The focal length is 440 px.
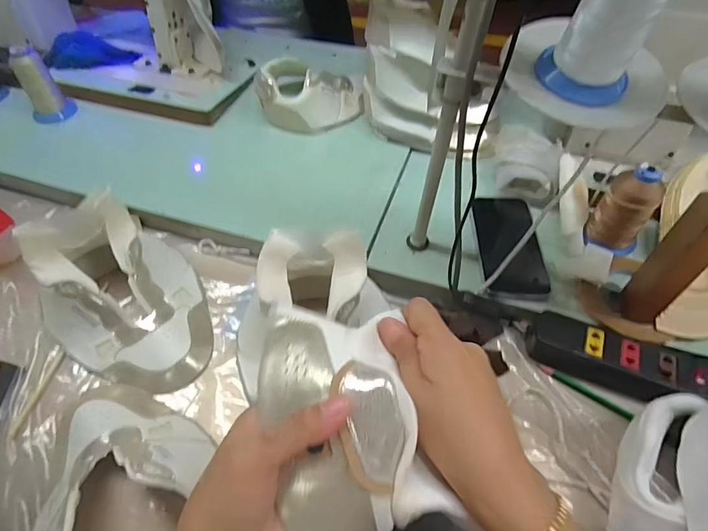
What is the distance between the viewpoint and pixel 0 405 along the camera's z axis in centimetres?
45.9

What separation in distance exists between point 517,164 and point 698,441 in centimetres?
37.6

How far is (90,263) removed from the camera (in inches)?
21.51

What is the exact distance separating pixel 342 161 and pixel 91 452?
491 millimetres

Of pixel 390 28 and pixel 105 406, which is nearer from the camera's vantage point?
pixel 105 406

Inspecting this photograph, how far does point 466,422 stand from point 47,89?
824 mm

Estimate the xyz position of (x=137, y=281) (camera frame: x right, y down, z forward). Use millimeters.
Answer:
(-249, 18, 500)

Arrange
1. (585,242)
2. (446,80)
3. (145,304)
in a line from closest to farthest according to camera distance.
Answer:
(446,80) → (145,304) → (585,242)

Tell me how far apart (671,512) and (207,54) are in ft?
3.06

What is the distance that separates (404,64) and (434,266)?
297mm

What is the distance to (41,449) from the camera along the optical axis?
44.2 centimetres

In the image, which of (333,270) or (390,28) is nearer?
(333,270)

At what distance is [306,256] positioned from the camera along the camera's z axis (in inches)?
18.76

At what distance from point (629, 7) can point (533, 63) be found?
79mm

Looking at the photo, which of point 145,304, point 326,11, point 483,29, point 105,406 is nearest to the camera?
point 483,29

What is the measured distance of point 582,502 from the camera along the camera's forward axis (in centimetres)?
40.9

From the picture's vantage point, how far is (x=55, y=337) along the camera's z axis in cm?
50.5

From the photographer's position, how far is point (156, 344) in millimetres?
491

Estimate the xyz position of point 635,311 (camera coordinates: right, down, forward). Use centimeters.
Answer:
(31.0, 5.1, 49.0)

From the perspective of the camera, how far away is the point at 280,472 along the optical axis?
0.749 ft

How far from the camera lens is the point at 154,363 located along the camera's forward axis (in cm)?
48.6

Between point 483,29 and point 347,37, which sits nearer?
point 483,29

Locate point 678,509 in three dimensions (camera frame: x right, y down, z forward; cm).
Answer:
(24.8, 18.6, 34.0)
